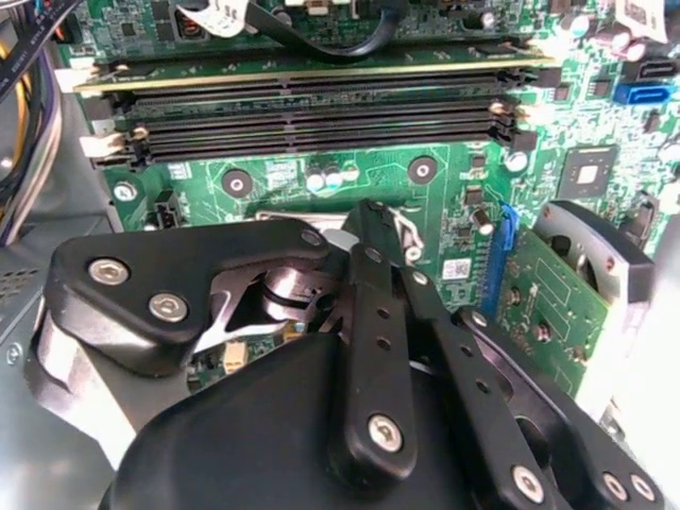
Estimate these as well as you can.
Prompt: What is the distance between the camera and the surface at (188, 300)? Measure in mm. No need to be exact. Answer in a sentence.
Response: The surface at (188, 300) sits 74 millimetres from the camera.

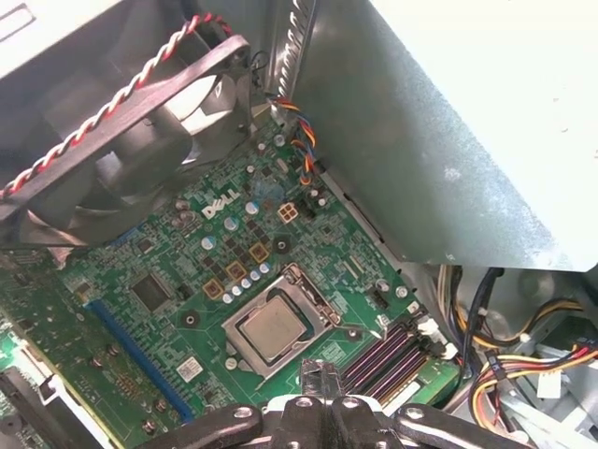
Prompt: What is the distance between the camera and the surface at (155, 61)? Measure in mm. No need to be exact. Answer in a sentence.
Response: The surface at (155, 61) sits 91 millimetres from the camera.

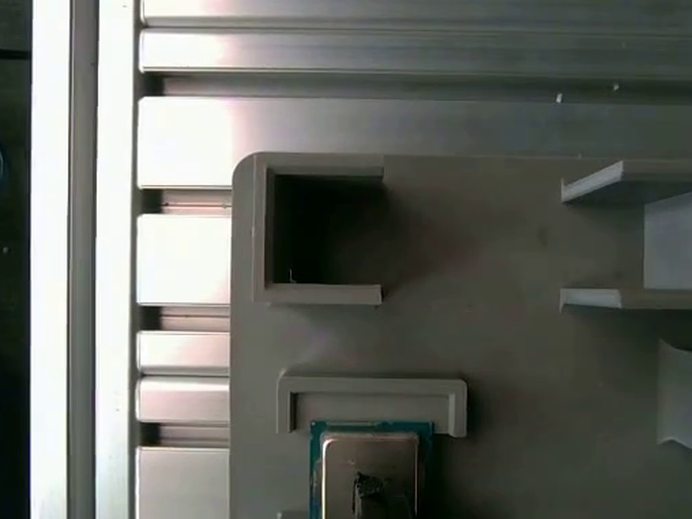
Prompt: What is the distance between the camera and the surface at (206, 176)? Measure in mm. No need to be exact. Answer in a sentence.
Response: The surface at (206, 176) sits 184 millimetres from the camera.

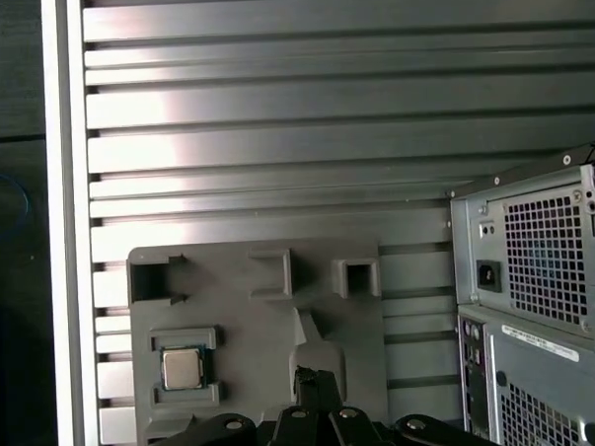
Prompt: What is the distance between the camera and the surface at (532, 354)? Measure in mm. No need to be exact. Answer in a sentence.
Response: The surface at (532, 354) sits 238 millimetres from the camera.

